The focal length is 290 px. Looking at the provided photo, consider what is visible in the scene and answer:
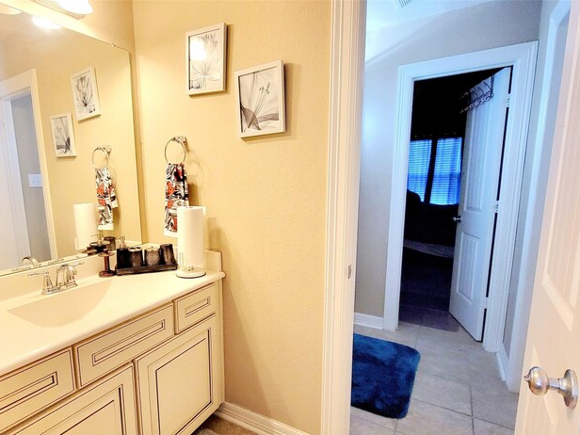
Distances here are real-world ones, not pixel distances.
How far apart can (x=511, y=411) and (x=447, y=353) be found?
556 mm

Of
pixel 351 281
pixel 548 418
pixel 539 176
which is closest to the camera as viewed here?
pixel 548 418

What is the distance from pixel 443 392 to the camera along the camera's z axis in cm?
178

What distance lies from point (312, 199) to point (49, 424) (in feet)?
3.77

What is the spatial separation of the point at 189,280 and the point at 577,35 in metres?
1.50

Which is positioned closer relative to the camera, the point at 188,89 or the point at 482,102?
the point at 188,89

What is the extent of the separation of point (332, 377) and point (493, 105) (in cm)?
226

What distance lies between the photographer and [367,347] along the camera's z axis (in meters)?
2.25

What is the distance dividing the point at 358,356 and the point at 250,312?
3.67ft

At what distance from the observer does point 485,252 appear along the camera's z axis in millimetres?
2228

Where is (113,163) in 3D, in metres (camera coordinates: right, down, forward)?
(-0.96, -0.29, 1.58)

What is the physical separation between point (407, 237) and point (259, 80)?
466 cm

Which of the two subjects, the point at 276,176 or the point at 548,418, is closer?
the point at 548,418

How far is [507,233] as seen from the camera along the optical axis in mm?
2019

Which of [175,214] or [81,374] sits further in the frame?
[175,214]

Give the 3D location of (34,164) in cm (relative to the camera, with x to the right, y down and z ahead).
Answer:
(-111, -23, 127)

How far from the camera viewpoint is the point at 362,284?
263 centimetres

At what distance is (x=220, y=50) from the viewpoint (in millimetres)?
1335

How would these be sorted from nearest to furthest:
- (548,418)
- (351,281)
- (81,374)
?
(548,418) < (81,374) < (351,281)

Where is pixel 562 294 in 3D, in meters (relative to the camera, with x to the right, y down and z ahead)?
(0.56, 0.16, 0.59)

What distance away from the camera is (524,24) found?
6.17ft

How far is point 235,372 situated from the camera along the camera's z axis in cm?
156

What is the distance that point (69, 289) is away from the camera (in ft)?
4.15
